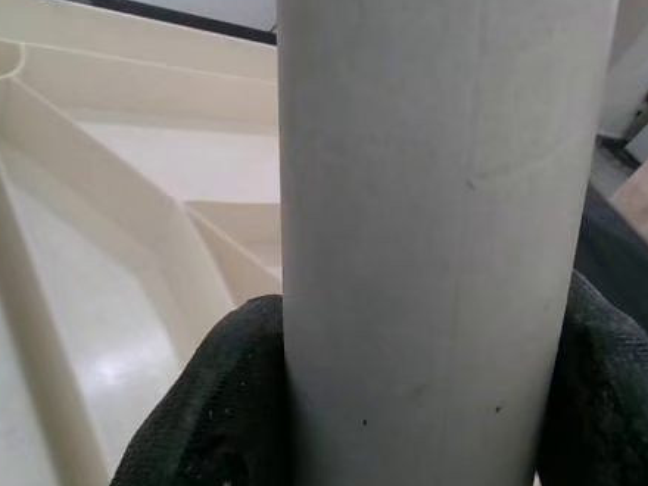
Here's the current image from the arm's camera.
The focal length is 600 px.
### Please report the distance between the lens and pixel (150,423). A rough figure will do. Tell me briefly.
Along the camera's viewing axis, pixel (150,423) is 7 centimeters out.

### What's the z-distance of pixel (153,205) from the camera? A rough figure will do. Tell me briefly.
By my estimate, pixel (153,205) is 26 centimeters from the camera.

### I want the one farther from the camera, pixel (289,449) or pixel (629,451). Answer in a sentence.
Comparing how far pixel (289,449) and pixel (629,451) are from the camera, the farther is pixel (289,449).

